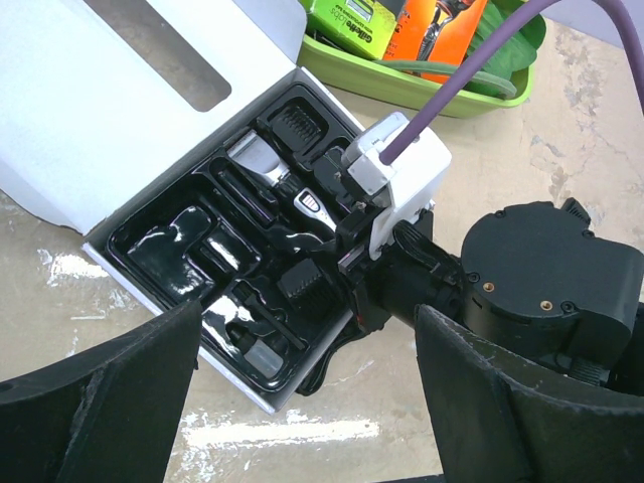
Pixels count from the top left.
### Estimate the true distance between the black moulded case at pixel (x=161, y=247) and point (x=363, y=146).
~24.2 centimeters

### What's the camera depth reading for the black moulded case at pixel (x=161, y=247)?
~36.5 centimeters

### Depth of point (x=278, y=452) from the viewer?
~37.9 centimeters

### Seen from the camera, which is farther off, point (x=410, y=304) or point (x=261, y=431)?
Point (x=261, y=431)

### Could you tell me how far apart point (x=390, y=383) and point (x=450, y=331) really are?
~35.3 centimeters

